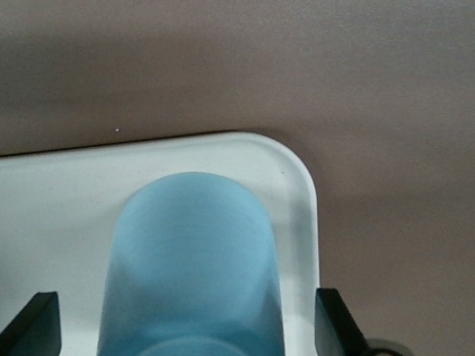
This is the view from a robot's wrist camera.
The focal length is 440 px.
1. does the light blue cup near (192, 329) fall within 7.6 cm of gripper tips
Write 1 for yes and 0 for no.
1
